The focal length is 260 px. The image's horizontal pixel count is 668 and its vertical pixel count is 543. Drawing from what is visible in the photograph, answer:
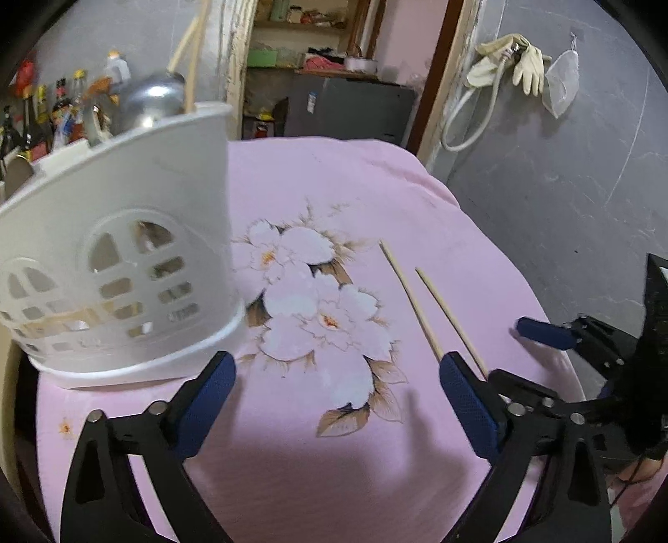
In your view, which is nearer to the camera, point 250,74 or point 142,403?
point 142,403

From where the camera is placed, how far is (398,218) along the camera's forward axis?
28.0 cm

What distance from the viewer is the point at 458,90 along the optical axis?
2.040 ft

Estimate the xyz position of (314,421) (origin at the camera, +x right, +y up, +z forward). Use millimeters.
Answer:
(-11, -74, 122)

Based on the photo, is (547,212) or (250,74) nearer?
(547,212)

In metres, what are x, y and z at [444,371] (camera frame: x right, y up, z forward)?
(0.049, -0.041, 0.104)

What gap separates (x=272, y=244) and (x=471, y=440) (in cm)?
19.4

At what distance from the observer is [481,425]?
65mm

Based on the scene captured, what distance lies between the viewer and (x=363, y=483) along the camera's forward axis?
102 mm

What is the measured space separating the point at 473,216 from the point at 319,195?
0.81 m

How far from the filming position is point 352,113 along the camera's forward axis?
98.4cm

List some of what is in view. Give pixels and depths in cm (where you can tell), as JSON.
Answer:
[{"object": "white slotted utensil basket", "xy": [117, 259], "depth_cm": 6.4}, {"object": "hose", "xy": [496, 86]}, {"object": "metal ladle", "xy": [150, 104], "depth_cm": 6.9}, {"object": "loose chopsticks", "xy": [411, 301], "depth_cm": 19.9}]

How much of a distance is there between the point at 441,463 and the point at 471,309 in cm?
13.3

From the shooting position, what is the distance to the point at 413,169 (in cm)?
37.3

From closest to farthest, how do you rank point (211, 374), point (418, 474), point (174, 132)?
point (174, 132) → point (211, 374) → point (418, 474)

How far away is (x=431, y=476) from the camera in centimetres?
10.7

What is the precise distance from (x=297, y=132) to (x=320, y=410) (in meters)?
1.37

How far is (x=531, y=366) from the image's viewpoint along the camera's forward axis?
0.17 m
